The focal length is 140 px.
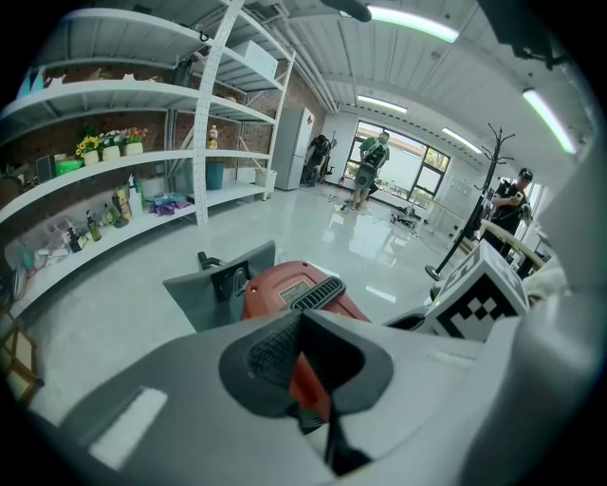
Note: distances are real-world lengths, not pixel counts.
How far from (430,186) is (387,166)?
169.7 cm

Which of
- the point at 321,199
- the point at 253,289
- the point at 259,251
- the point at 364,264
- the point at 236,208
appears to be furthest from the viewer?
the point at 321,199

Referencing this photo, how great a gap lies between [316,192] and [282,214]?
1.80 metres

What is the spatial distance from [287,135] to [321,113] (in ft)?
9.27

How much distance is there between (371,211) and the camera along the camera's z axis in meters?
2.79

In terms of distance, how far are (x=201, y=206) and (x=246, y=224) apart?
389mm

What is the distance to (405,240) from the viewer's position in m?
1.83

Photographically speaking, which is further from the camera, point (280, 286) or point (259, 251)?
point (259, 251)

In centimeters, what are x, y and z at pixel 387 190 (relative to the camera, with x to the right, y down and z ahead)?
(288.6, -186.7, 429.4)

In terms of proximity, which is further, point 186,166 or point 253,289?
point 186,166

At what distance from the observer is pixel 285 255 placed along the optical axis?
95.0 cm

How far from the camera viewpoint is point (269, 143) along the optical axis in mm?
2176

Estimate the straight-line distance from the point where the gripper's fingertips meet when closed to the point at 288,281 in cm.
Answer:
12.4

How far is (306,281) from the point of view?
0.793ft

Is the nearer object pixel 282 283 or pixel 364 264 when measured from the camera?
pixel 282 283

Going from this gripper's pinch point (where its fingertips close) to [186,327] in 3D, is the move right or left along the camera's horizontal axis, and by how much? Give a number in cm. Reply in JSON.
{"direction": "left", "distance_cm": 50.0}

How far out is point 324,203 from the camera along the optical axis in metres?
2.35

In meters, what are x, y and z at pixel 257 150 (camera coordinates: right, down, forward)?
(-0.722, -1.529, 2.017)

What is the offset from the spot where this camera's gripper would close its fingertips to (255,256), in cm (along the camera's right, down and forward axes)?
(-10.9, -2.8, 19.2)

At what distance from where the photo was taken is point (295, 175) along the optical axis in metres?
2.43

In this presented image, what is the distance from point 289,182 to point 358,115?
379.2cm

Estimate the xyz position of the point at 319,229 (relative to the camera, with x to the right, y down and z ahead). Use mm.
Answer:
(168, -160, 1427)

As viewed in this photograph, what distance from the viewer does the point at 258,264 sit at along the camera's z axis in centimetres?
31.3

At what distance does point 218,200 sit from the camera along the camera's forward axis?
112.0cm

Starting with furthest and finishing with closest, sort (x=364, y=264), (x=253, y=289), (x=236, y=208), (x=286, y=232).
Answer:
(x=236, y=208)
(x=286, y=232)
(x=364, y=264)
(x=253, y=289)

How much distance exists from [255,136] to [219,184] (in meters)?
1.22

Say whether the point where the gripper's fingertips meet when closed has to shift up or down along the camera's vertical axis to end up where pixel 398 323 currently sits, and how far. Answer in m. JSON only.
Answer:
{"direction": "down", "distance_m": 0.046}
